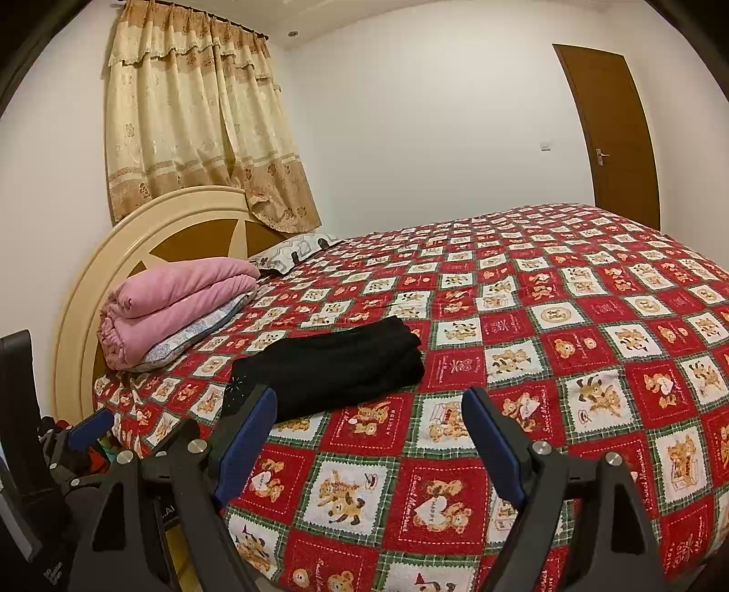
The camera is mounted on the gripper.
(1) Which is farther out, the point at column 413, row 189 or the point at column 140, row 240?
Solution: The point at column 413, row 189 is more distant.
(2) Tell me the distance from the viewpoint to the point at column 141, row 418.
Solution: Roughly 40.6 cm.
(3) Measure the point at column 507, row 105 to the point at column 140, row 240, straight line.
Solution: About 268.4 cm.
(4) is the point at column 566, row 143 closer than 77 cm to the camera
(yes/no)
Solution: no
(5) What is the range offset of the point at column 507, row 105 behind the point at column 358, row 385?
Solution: 131.7 cm.
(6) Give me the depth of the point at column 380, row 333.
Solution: The point at column 380, row 333 sits about 40.8 cm away.
